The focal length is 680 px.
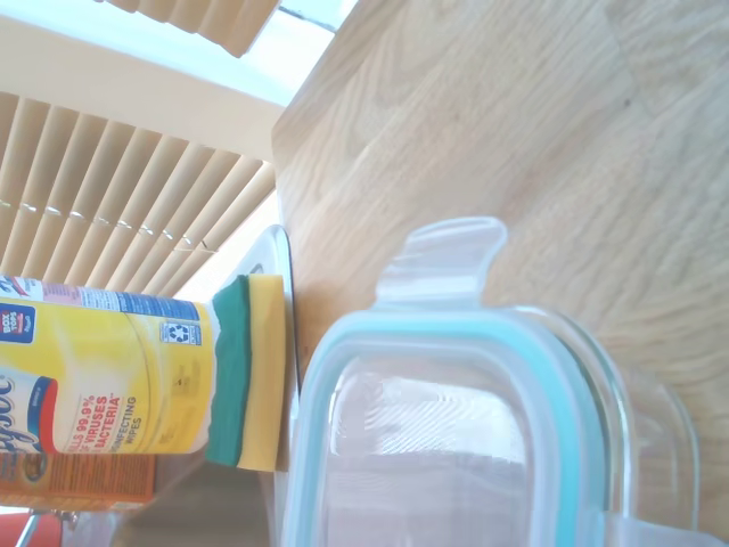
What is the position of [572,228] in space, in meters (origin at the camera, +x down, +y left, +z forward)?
(-0.017, -0.066, 0.229)

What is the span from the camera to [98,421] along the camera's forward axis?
413 millimetres

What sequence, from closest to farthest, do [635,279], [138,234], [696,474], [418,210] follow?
[696,474], [635,279], [418,210], [138,234]

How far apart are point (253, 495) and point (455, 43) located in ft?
0.902

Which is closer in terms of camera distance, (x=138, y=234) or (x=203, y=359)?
(x=203, y=359)

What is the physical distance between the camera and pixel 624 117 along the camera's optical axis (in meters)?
0.219

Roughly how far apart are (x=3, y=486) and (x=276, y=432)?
9.84 inches

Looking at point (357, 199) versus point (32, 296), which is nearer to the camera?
point (357, 199)

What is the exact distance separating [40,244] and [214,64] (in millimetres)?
292

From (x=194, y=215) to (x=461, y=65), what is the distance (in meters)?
0.406

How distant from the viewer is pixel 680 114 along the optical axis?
202 millimetres

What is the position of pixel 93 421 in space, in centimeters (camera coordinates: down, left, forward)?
(8.6, 16.8, 41.2)

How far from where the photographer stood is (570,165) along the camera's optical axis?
0.234 m

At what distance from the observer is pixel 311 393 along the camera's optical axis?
0.246 m

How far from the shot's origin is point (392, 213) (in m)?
0.323

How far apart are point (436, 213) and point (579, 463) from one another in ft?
0.541

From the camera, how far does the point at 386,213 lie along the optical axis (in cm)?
32.7

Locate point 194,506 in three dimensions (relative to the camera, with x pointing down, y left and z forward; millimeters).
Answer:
(163, 129, 492)

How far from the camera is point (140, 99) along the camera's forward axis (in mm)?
503

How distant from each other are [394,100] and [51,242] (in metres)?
0.461

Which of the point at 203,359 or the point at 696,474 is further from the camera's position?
the point at 203,359

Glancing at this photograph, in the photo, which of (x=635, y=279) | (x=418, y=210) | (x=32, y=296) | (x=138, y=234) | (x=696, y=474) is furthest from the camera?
(x=138, y=234)

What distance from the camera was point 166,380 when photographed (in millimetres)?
428
